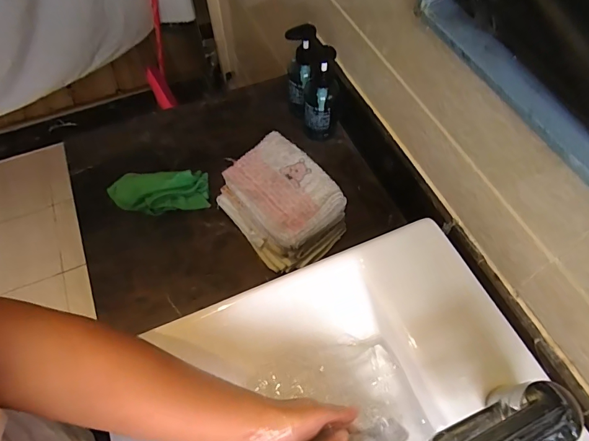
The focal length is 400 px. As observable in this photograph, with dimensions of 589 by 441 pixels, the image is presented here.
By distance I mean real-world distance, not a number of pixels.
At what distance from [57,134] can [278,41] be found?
3.102ft

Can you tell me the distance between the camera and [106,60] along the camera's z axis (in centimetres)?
133.4

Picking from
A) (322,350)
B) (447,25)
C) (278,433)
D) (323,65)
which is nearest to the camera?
(278,433)

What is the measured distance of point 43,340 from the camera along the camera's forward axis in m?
0.292

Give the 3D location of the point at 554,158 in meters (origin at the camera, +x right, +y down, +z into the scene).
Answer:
(0.248, -0.059, 0.377)

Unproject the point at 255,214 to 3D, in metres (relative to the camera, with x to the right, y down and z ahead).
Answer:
(-0.057, -0.008, 0.581)

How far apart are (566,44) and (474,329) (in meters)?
0.290

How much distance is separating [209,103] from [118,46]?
79.2 cm

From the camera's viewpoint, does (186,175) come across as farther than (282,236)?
Yes

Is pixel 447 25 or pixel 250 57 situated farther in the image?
pixel 250 57

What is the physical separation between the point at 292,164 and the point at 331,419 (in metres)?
0.355

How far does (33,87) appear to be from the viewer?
4.280 feet

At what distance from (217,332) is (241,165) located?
0.882 ft

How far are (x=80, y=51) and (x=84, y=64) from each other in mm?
53

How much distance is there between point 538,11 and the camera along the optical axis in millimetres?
325

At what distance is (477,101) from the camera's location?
1.458 ft

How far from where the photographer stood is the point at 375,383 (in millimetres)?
468

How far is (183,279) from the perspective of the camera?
24.17 inches

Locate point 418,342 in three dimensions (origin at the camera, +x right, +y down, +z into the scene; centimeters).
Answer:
(14.0, 13.8, 44.5)

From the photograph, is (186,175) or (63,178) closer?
(186,175)

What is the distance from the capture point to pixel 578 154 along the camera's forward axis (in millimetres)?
323

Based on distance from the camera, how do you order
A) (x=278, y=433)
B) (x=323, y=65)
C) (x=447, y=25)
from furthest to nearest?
(x=323, y=65), (x=447, y=25), (x=278, y=433)

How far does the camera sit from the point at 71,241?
1467 millimetres
